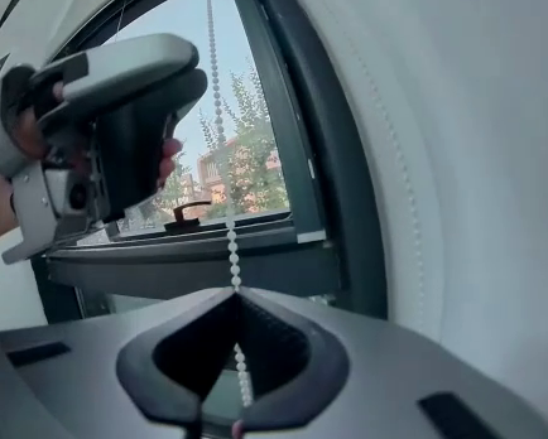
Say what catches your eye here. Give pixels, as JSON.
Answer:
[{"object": "beads", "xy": [219, 101]}]

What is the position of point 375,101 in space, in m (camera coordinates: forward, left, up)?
(0.127, -0.083, 0.088)

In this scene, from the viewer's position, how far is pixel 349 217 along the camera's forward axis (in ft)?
0.59

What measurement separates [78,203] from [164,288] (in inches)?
9.08

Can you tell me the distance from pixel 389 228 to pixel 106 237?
78.7cm

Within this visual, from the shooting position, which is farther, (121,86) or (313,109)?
(313,109)

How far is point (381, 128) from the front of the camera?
13.4 centimetres

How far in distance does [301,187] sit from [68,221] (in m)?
0.21

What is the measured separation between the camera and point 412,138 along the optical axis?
0.352 ft

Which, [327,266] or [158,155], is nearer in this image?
[158,155]

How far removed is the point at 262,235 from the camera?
9.14 inches

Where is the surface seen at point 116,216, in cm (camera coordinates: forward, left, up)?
(11.7, 12.0, -0.1)

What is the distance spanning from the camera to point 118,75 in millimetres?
55

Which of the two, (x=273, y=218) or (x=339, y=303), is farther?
(x=273, y=218)

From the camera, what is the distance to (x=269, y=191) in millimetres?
466

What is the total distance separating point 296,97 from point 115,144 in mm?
213

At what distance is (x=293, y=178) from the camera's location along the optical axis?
22.1 centimetres

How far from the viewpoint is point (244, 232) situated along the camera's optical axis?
246 millimetres
